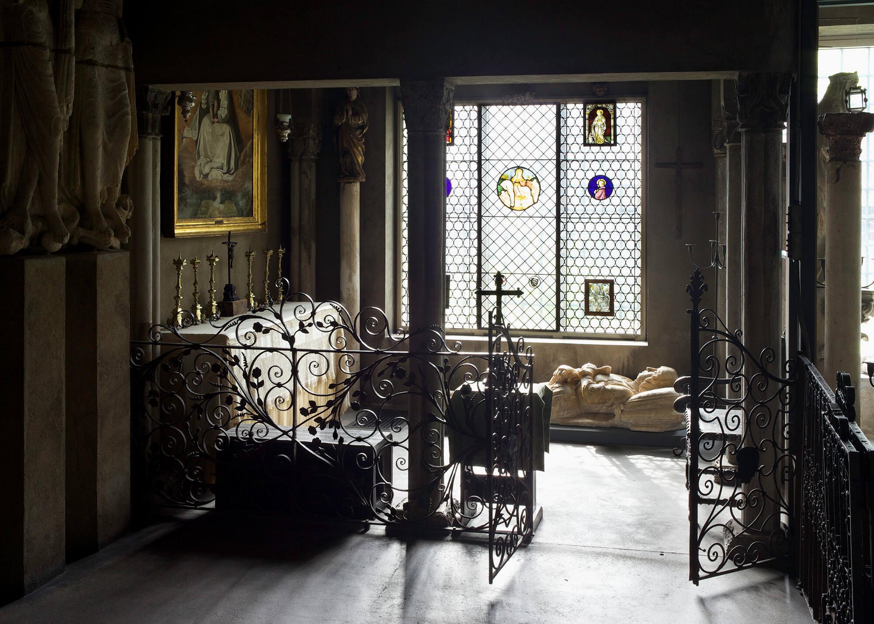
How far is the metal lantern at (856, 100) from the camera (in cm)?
782.0
